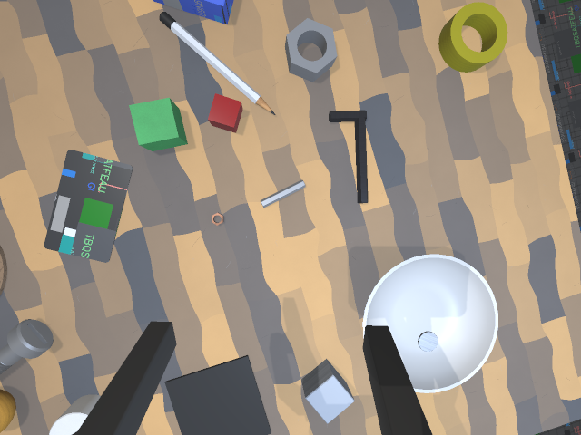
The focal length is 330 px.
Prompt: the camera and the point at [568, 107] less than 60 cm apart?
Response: no

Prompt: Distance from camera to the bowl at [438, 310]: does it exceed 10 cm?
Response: yes

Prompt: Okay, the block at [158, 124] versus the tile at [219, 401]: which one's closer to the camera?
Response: The nearer one is the block.

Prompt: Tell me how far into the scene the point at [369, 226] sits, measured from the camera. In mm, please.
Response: Around 297 mm.

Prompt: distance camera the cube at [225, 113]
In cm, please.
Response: I'd estimate 26 cm.

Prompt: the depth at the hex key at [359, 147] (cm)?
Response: About 28 cm from the camera.

